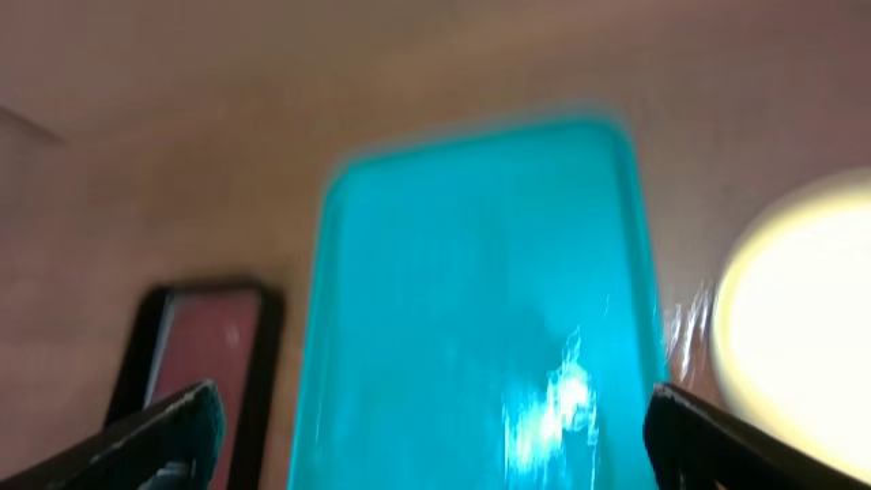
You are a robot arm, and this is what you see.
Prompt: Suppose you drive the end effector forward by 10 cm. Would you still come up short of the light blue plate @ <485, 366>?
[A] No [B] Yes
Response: B

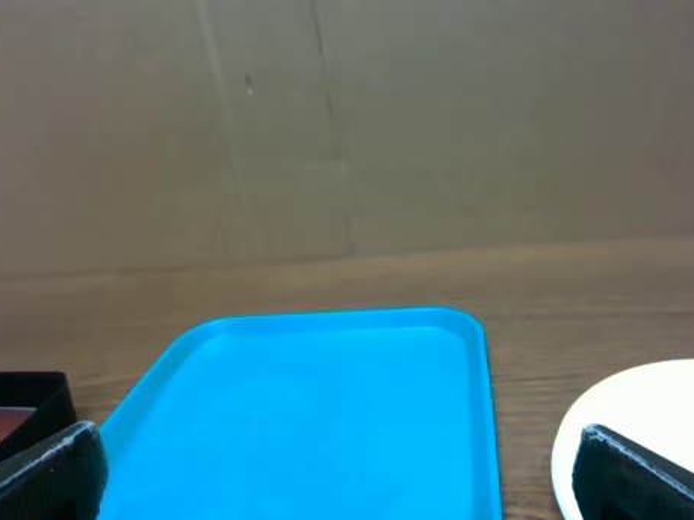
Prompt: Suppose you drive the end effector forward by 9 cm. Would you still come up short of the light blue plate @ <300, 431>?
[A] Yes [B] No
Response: A

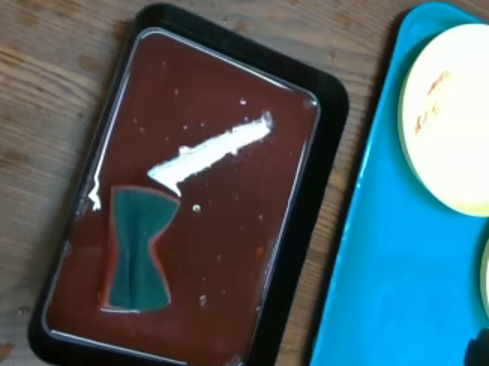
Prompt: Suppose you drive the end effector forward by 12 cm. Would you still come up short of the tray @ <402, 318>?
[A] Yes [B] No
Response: A

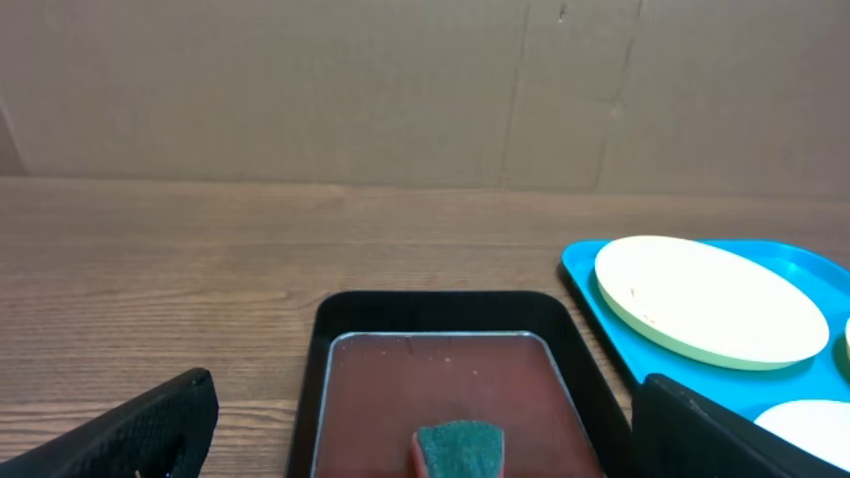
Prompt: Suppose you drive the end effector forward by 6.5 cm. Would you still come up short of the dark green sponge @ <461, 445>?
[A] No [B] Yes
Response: B

